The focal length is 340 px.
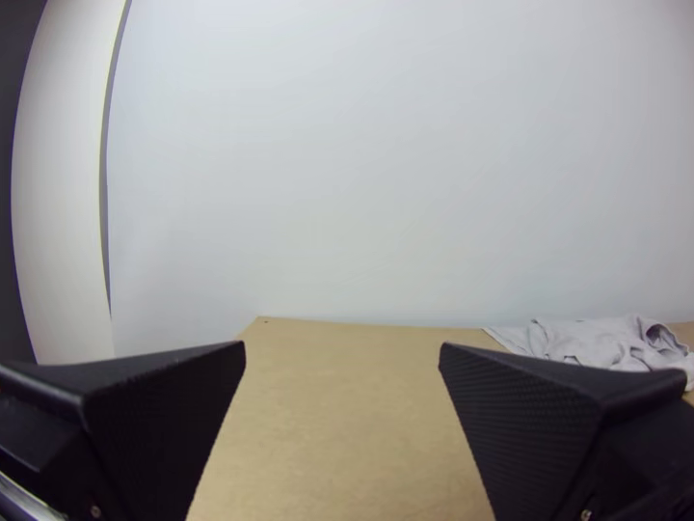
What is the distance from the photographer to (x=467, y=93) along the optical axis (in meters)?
0.505

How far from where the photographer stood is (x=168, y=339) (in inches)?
25.00

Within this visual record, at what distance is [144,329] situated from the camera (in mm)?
642

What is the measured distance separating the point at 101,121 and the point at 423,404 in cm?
86.6

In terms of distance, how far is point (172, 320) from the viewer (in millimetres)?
627

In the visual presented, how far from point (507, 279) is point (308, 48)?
55.2 cm

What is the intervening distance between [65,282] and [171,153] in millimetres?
511

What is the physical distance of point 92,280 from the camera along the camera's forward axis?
0.652 meters

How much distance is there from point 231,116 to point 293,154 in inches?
5.83

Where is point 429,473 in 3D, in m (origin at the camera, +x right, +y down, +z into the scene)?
(0.067, 0.172, 0.224)

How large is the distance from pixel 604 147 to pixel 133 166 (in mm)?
975

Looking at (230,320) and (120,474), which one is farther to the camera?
(230,320)

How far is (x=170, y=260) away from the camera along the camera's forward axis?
606 mm

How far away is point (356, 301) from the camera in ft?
1.898

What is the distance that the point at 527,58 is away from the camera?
477 millimetres

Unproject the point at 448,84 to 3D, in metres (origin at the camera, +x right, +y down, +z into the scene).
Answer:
(0.178, -0.309, 0.506)

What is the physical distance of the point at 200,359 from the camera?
0.075m

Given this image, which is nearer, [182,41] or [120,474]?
[120,474]

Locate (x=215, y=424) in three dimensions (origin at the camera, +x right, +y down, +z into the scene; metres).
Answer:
(-0.037, 0.046, 0.080)

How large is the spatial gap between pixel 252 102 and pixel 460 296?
1.681 feet

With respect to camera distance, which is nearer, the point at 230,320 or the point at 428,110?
the point at 428,110
